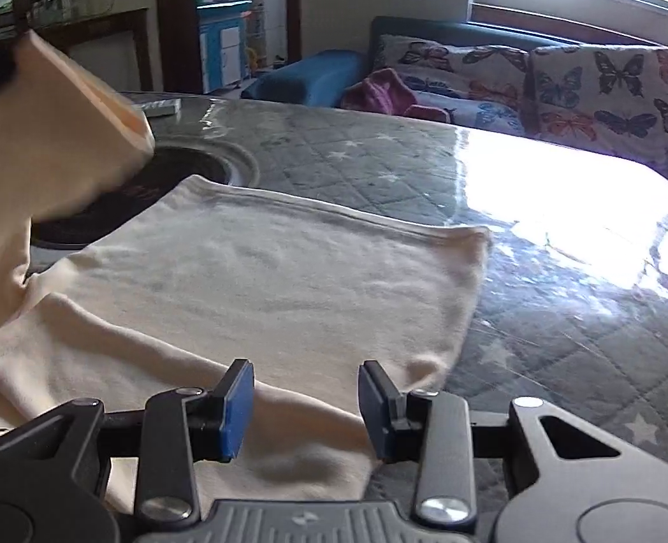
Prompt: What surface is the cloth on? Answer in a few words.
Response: A glossy grey star-patterned tabletop

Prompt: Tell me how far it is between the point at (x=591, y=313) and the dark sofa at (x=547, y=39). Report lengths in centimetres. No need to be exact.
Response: around 186 centimetres

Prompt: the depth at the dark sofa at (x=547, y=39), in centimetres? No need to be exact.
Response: around 168 centimetres

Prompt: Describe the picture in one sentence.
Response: A gripper with two dark jaws is over a beige cloth partly spread on a shiny, star-patterned table, with a blue sofa in the background.

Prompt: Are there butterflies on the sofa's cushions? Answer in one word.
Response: Yes

